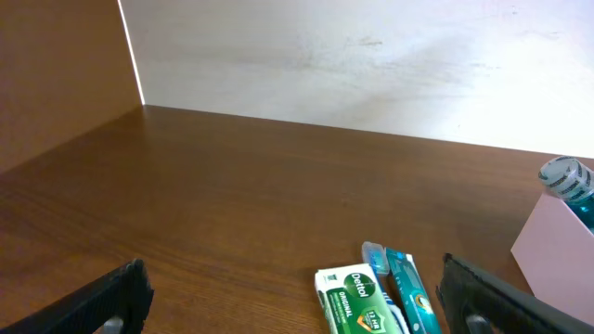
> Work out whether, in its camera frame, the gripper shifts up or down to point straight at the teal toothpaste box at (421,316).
down
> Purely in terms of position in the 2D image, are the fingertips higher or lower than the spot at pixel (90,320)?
higher
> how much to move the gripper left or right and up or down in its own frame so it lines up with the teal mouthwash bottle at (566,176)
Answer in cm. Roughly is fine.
right by 23, down by 5
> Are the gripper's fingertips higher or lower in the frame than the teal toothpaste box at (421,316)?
higher
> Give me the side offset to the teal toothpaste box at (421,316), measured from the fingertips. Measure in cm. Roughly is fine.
right by 10
